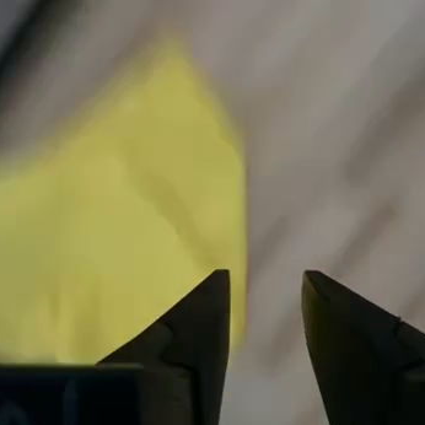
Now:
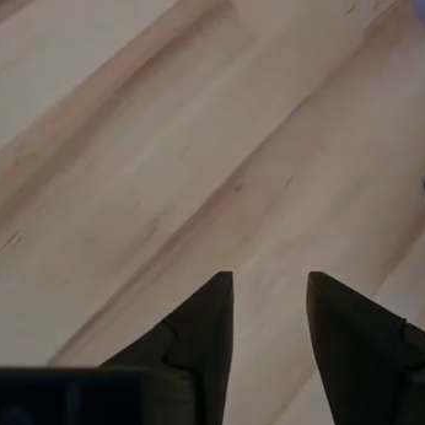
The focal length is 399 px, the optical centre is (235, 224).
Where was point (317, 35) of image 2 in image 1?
out of view
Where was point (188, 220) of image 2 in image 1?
hidden
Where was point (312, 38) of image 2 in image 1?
out of view
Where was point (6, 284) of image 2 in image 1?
[286, 392]
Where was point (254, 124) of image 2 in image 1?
[423, 285]
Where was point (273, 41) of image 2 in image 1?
out of view
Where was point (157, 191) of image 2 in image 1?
hidden
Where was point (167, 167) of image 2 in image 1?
hidden
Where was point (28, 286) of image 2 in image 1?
[296, 392]
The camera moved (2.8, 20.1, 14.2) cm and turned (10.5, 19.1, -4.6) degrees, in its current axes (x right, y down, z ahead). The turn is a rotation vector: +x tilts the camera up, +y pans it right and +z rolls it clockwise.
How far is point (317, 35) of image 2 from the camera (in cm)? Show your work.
In image 1: out of view, so can't triangulate
Estimated depth ≈ 26.5 cm
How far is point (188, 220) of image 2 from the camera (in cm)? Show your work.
In image 1: hidden, so can't triangulate
Estimated depth ≈ 23.9 cm
